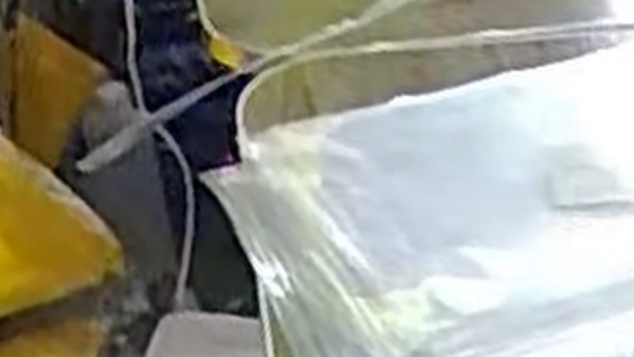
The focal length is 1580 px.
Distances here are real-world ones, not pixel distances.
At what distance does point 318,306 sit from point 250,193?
0.068m

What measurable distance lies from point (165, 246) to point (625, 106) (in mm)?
548

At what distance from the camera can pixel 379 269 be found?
710 millimetres

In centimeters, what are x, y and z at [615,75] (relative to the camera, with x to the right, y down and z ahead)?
(15.7, -5.4, 83.3)

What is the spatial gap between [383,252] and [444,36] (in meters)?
0.220

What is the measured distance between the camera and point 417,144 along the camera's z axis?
0.794 metres

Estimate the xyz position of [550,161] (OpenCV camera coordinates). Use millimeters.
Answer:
(115, -8, 780)

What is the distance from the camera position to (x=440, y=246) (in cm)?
72.9

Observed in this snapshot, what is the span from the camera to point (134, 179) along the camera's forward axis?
1.234 metres

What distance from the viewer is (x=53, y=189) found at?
3.516 feet

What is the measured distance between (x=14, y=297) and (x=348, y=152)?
1.022ft

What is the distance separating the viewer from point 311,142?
76.4 cm

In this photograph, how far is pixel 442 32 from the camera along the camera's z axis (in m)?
0.923

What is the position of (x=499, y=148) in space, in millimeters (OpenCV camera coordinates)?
(92, -15, 798)

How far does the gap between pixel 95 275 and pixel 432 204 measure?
345 mm

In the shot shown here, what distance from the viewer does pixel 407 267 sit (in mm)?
712

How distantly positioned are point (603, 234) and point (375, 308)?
111mm

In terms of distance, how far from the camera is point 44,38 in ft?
4.243
